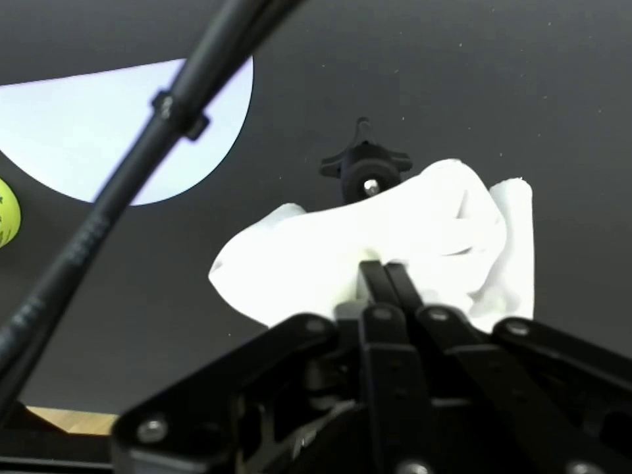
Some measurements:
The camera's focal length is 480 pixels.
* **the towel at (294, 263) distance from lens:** 0.180 m.
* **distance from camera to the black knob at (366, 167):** 0.201 m.
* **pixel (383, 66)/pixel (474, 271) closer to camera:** Pixel (474, 271).
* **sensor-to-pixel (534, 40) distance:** 0.405 m.
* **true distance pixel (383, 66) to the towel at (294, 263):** 0.285 m.
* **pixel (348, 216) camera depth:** 0.181 m.
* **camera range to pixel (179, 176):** 0.447 m.
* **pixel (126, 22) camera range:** 0.395 m.
